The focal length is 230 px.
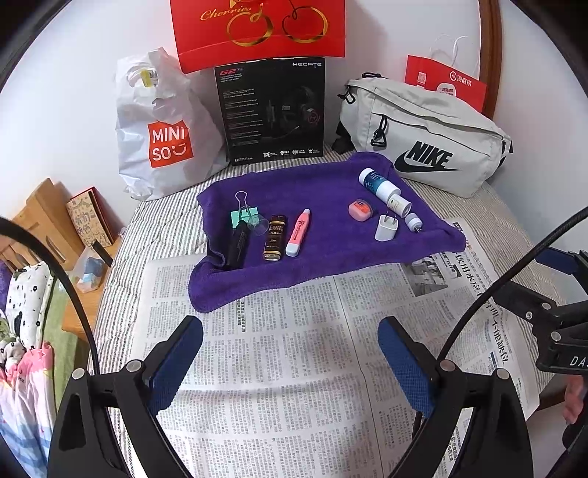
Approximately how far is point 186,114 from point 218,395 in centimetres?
39.9

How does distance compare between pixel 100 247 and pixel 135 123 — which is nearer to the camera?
pixel 135 123

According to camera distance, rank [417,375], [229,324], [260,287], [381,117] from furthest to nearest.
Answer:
[381,117] → [260,287] → [229,324] → [417,375]

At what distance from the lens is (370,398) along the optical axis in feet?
0.59

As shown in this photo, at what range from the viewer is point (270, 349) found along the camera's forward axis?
223mm

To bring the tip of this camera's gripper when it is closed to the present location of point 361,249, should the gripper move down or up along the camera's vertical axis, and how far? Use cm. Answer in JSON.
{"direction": "up", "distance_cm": 4.2}

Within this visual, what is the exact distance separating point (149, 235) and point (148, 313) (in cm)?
16.4

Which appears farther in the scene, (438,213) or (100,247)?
(100,247)

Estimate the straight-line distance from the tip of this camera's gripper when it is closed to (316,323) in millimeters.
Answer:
121

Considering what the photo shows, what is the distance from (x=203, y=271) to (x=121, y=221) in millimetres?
624

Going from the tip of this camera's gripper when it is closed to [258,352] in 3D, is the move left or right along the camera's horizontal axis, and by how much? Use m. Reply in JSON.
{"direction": "left", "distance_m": 0.034}

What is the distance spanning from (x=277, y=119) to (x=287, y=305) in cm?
36.2

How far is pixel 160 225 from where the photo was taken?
1.201ft

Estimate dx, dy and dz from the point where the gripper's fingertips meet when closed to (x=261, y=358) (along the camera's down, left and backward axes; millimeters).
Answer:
(72, 30, -86)

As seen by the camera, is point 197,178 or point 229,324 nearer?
point 229,324

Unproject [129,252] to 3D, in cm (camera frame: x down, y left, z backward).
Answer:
(-0.5, 28.6, -32.8)

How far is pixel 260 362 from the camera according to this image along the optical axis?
0.21 m

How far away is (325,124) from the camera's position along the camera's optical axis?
19.55 inches

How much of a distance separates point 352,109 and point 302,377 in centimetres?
49.7

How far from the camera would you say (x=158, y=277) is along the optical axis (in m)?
0.29

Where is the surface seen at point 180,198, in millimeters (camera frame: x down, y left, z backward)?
(-116, 224, -413)

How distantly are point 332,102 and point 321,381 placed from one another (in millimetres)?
554

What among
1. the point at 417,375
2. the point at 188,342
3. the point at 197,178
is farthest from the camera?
the point at 197,178

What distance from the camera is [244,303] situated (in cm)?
26.2

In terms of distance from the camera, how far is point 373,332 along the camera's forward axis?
22.7 cm

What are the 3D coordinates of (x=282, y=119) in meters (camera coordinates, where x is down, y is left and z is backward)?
(-0.276, 0.017, -0.399)

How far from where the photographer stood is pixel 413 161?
0.37 m
